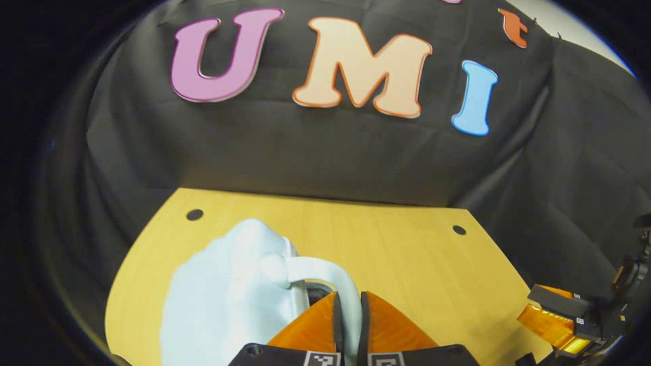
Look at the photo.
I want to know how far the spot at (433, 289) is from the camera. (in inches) 15.6
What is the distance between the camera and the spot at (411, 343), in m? 0.061
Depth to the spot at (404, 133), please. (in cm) 57.4
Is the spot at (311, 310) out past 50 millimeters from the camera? yes
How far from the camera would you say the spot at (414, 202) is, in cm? 73.2
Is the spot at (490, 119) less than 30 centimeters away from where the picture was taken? no
